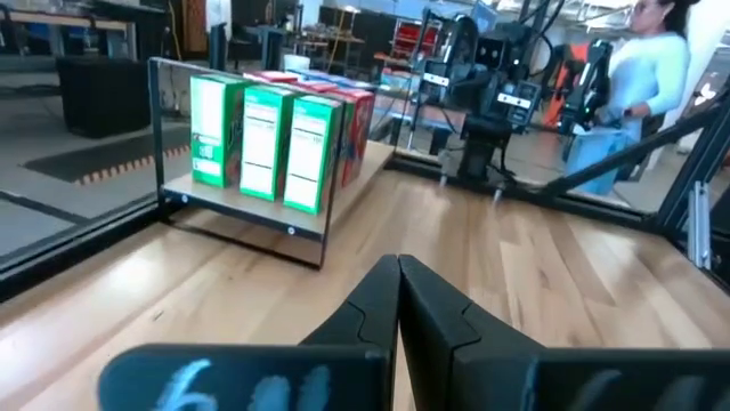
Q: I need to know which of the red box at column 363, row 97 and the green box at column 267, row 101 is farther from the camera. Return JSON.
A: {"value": "red box"}
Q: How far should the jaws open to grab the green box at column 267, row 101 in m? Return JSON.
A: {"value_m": 0.049}
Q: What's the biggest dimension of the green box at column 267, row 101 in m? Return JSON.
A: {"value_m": 0.122}
